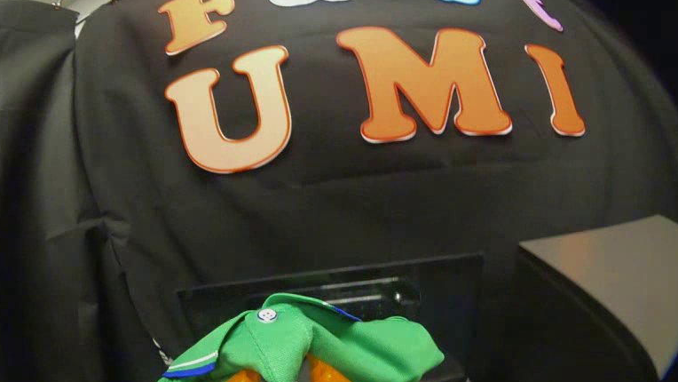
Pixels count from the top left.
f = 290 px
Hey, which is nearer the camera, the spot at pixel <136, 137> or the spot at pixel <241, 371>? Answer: The spot at pixel <241, 371>
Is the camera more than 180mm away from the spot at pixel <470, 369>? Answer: Yes
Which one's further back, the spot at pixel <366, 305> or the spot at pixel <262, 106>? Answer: The spot at pixel <262, 106>
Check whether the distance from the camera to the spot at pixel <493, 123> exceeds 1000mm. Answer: No
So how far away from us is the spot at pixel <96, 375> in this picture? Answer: Approx. 386mm
